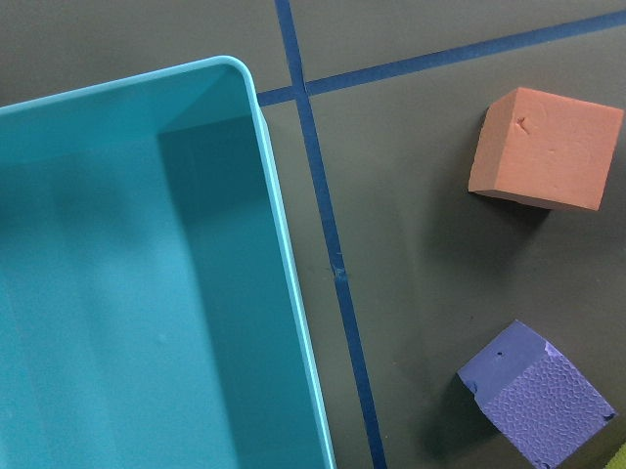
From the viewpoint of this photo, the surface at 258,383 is 34.6 cm away.
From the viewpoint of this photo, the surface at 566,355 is 33.5 cm away.
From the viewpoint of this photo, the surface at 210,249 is 33.9 cm away.
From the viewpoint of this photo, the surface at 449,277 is 33.4 cm away.
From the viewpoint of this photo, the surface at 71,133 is 29.1 cm away.
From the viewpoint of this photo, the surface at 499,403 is 28.2 cm away.
